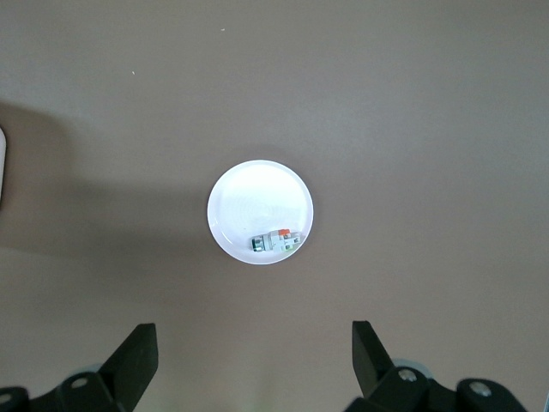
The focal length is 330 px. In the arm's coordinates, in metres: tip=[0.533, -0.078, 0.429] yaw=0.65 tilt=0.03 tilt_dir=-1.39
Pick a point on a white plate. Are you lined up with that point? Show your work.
White plate: pixel (260, 197)
Going straight down, the gripper lands at: (271, 206)
Offset right in the picture: about -0.019 m
Offset up in the picture: about 0.016 m
Picture right, in the arm's axes = (cos(yaw), sin(yaw)) = (cos(0.65), sin(0.65)) = (0.796, 0.605)
Picture up, in the arm's axes = (-sin(yaw), cos(yaw)) = (-0.605, 0.796)
Move = offset right * picture right + offset up * picture up = -0.019 * (0.796, 0.605) + 0.016 * (-0.605, 0.796) = (-0.025, 0.001) m
Goal = tip + move = (0.533, -0.078) + (-0.025, 0.001) = (0.508, -0.077) m
Distance to move = sqrt((-0.025)^2 + 0.001^2) = 0.025 m
Lined up (within 0.02 m)? 0.025 >= 0.02, so no
